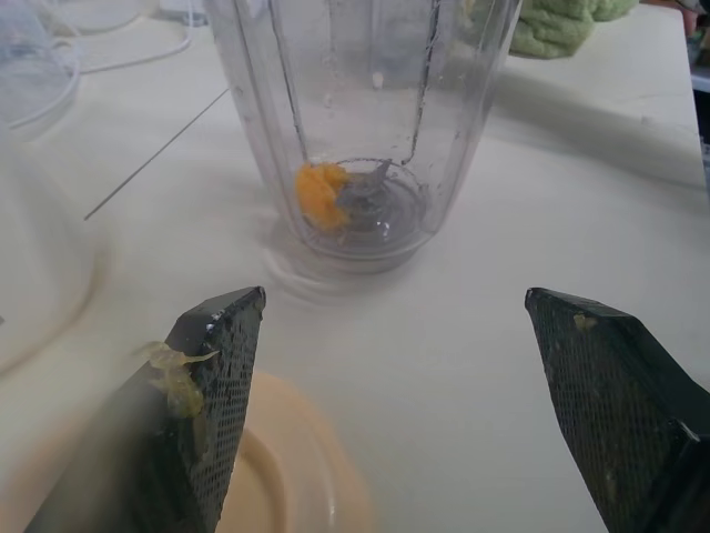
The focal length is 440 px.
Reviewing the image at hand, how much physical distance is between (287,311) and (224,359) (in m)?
0.166

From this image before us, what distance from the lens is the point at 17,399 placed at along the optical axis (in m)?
0.210

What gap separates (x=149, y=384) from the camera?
60mm

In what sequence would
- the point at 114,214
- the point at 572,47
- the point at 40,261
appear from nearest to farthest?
the point at 40,261
the point at 114,214
the point at 572,47

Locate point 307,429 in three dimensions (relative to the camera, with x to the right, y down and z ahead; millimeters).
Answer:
(-20, 70, 189)

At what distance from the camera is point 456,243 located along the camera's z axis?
0.262 m

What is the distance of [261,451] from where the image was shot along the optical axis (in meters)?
0.174

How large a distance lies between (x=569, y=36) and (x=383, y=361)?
38.0 cm

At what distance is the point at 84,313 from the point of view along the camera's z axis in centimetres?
23.9

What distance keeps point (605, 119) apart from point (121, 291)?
15.03 inches

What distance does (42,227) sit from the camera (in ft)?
0.691

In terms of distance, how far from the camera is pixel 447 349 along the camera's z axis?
219mm

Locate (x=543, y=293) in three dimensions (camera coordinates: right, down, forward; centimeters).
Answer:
(4.1, 0.6, 9.5)

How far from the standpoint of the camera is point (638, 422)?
62 mm

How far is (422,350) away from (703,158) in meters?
0.283

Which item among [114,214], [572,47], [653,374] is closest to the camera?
[653,374]

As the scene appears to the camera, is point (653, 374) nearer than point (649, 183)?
Yes

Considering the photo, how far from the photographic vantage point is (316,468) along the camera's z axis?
0.582 feet

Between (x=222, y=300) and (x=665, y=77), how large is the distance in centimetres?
48.0

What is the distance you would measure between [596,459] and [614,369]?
0.68 inches

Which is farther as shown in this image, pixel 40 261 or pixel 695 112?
pixel 695 112

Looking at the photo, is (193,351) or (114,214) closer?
(193,351)

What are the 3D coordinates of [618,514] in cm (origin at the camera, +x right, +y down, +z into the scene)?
(4.1, 3.8, 6.6)
